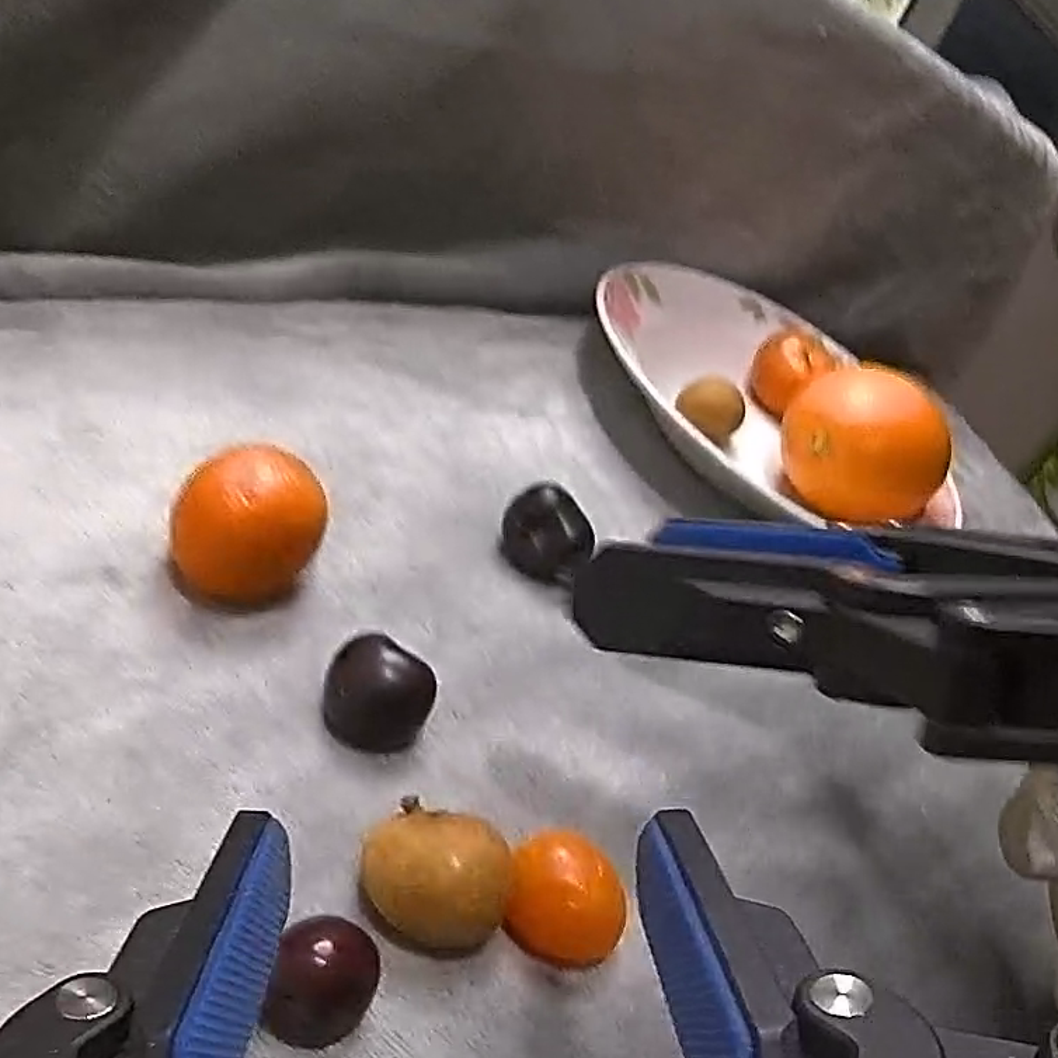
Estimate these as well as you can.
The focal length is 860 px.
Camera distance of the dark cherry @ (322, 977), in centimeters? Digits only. 13.4
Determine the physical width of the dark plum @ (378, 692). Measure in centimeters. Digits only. 2.4
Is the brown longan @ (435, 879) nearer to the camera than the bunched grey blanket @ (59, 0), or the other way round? brown longan
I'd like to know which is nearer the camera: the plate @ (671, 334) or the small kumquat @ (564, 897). small kumquat
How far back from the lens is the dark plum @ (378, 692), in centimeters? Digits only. 18.1
